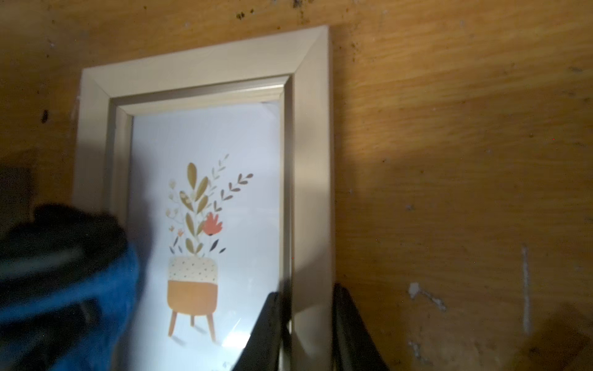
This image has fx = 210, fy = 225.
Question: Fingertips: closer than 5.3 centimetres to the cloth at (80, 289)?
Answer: No.

